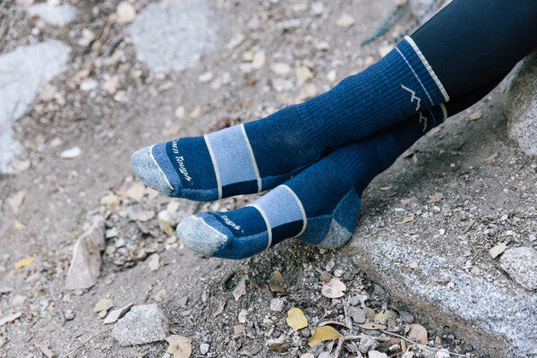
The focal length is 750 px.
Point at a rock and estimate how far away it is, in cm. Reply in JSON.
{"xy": [87, 257], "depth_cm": 114.7}
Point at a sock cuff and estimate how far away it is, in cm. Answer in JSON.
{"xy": [428, 67], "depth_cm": 95.9}
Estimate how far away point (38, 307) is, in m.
1.122
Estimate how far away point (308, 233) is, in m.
0.984
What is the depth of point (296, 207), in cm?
96.3
